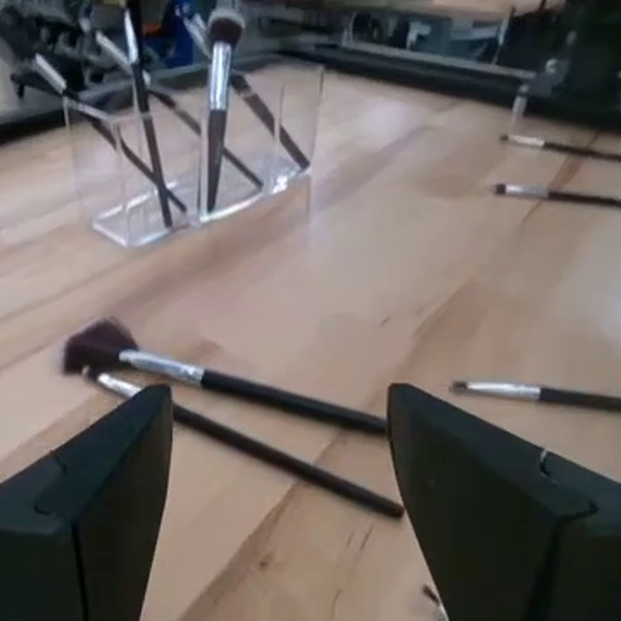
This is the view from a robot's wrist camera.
Operator: If the camera were level and pointing due north, would the silver ferrule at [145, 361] be toward the east or west?
Robot: west
Operator: To centre the silver ferrule in view, should the wrist camera pan right or left?
Robot: left
